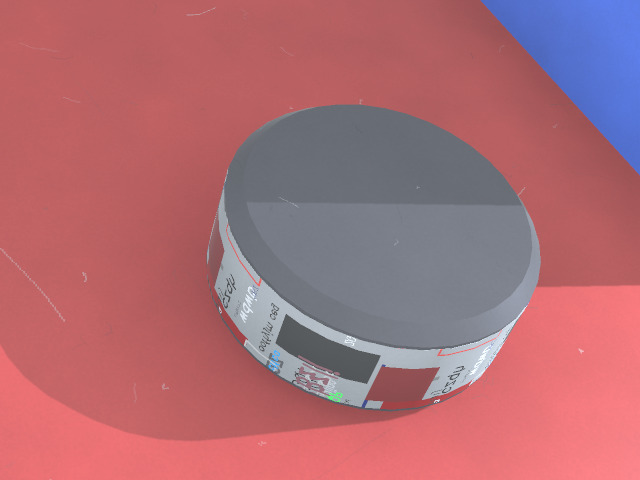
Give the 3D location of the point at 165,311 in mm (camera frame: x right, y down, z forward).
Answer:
(-40, 19, 271)

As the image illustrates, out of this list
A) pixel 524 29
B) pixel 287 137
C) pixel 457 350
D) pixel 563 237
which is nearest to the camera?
pixel 457 350

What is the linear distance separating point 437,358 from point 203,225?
83 mm

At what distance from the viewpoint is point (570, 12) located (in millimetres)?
375

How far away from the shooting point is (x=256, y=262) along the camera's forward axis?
24.7 cm

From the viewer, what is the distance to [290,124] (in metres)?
0.279

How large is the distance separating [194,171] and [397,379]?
0.096 meters

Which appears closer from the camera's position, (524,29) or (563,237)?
(563,237)

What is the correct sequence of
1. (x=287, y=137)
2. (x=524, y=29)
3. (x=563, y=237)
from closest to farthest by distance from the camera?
(x=287, y=137), (x=563, y=237), (x=524, y=29)

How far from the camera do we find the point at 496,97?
373 millimetres

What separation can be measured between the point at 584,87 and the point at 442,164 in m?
0.117

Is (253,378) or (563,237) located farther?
(563,237)

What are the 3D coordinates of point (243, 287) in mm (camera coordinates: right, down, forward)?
(-19, 12, 254)

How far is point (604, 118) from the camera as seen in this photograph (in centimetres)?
37.1

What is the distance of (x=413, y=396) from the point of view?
0.259 m

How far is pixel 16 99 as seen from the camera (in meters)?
0.310

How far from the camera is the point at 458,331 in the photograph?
246 mm

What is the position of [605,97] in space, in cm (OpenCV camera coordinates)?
(10.1, -5.0, 36.9)

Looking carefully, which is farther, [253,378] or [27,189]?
[27,189]

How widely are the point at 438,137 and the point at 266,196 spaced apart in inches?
2.35

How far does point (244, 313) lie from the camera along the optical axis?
258mm

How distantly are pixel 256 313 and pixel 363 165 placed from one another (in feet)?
0.167

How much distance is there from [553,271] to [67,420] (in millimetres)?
154
